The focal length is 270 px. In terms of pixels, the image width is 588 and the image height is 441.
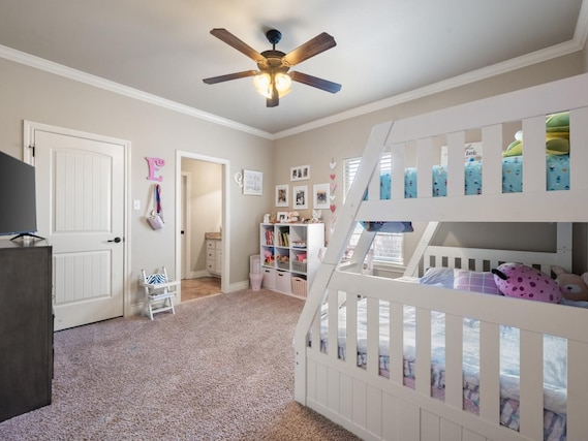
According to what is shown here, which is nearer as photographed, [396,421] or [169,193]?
[396,421]

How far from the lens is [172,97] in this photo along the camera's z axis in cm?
319

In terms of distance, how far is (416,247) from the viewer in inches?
112

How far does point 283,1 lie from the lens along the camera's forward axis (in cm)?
176

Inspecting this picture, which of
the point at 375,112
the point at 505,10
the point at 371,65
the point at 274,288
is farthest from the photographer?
the point at 274,288

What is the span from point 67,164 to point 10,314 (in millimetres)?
1753

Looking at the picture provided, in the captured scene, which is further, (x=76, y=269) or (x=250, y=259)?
(x=250, y=259)

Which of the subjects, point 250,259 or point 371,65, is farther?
point 250,259

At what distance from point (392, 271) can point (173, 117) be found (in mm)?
3273

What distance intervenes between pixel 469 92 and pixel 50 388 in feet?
13.2

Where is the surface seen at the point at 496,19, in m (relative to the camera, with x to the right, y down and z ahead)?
(1.43, -1.42, 1.88)

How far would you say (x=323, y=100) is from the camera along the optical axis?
3242 mm

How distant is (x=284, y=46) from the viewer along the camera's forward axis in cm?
224

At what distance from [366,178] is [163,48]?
2130 millimetres

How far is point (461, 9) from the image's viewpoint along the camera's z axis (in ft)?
5.90

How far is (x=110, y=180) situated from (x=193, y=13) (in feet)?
6.26

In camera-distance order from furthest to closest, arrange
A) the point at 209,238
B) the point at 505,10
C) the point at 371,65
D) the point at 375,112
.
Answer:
the point at 209,238 > the point at 375,112 > the point at 371,65 > the point at 505,10

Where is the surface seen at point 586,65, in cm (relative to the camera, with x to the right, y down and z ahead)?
(226, -119, 205)

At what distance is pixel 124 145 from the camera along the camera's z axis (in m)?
2.97

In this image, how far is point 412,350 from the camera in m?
1.23

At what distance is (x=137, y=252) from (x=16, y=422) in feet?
6.01

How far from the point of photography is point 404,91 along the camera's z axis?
3.00m

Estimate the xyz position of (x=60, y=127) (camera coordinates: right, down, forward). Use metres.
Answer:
(-2.20, -0.88, 2.57)
